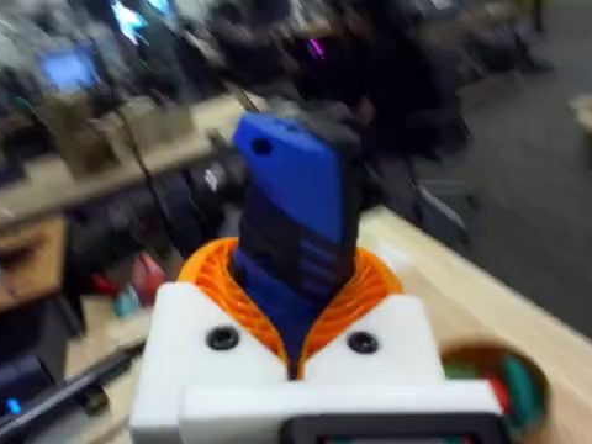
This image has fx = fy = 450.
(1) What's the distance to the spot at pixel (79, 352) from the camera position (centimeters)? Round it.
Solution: It's roughly 88 centimeters from the lens.
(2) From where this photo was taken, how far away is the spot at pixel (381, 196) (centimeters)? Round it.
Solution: 260 centimeters or so.
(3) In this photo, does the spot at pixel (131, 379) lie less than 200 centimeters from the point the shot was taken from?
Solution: Yep
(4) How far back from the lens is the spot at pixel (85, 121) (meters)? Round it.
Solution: Maybe 2.12 meters.
